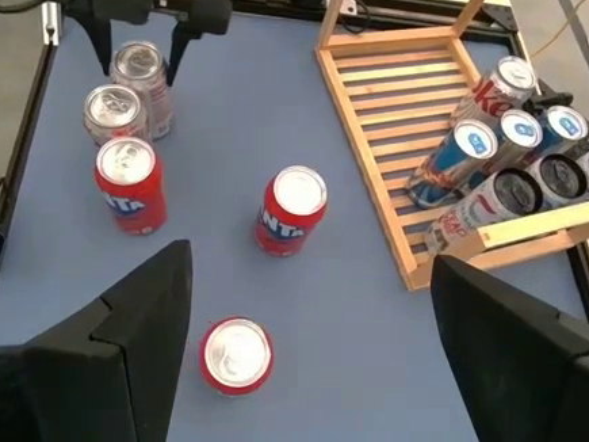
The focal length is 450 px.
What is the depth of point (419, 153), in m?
0.637
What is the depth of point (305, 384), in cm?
47.6
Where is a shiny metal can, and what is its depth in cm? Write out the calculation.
Location: (115, 111)
Opposite edges: (84, 118), (143, 109)
Size in pixels = √((143 − 84)² + (118 − 109)²) = 60 px
Physical size ≈ 5.8 cm
Depth = focal length × physical size ÷ size in pixels = 450 × 5.8 ÷ 60 = 43.5 cm
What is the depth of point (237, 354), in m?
0.365
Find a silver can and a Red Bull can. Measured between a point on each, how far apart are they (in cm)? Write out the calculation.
Silver can: pixel (138, 63), depth ≈ 47.8 cm
Red Bull can: pixel (467, 148), depth ≈ 48.2 cm
Offset across the image ≈ 36.8 cm
Depth offset = 48.2 − 47.8 = 0.4 cm
Straight-line distance = √(offset across the image² + depth offset²) = √(36.8² + 0.4²) = 36.8 cm
